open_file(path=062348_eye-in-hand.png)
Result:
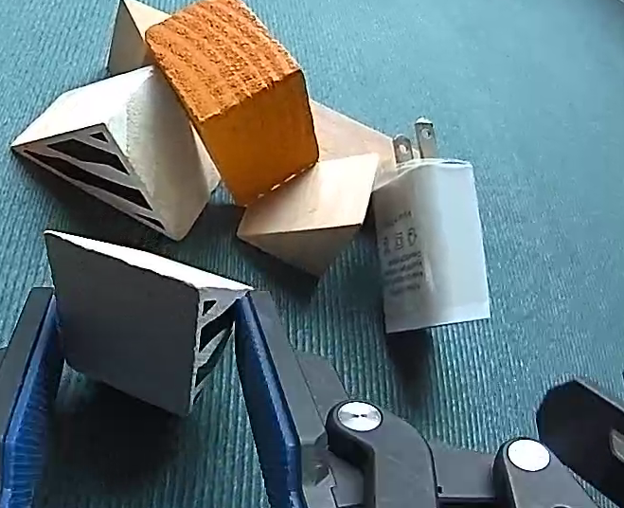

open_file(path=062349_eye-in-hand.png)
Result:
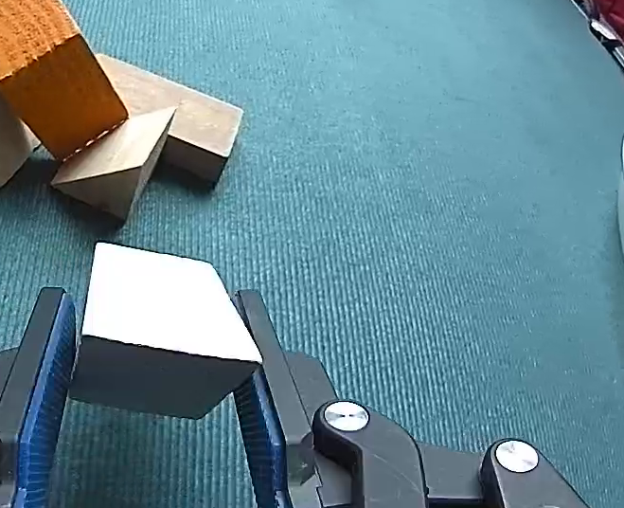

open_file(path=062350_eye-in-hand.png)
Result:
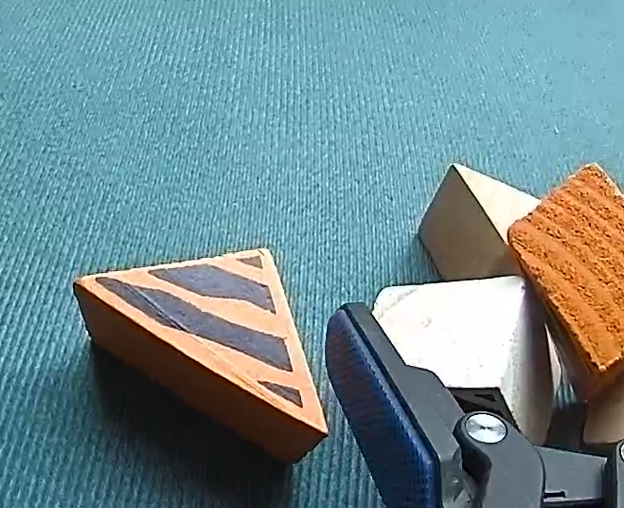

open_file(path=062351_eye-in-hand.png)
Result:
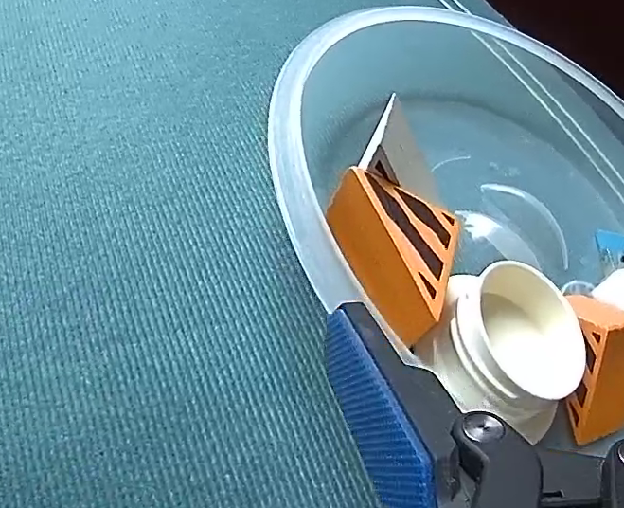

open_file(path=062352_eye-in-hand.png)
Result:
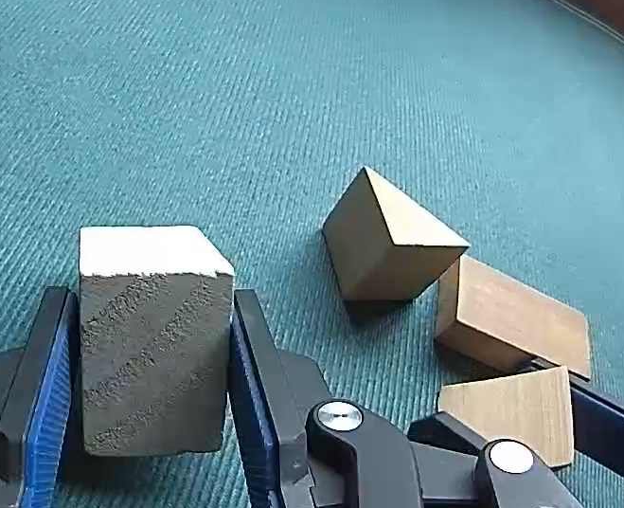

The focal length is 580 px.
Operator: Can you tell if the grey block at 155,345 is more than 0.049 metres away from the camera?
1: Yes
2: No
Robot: 1
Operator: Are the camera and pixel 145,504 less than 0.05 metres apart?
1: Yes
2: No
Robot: 2
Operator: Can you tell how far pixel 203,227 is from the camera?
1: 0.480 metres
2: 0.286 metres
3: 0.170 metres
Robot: 3
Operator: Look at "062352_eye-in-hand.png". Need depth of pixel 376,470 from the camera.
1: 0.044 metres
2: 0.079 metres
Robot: 2
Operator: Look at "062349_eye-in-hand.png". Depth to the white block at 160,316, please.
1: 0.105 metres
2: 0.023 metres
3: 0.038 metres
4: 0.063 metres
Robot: 1
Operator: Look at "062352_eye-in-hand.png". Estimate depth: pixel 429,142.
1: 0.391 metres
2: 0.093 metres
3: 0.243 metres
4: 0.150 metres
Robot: 3
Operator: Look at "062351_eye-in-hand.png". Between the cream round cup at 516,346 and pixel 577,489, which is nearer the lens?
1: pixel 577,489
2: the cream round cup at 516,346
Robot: 1
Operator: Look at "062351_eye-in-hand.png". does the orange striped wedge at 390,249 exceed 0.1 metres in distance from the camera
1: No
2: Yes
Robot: 2
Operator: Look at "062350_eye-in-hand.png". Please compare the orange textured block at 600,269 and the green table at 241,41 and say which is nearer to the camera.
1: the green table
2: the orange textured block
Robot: 2
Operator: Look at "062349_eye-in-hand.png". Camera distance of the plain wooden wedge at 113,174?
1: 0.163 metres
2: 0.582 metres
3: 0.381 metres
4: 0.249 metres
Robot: 1
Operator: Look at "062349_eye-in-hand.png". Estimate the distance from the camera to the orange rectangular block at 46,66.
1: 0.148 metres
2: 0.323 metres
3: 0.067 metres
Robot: 1
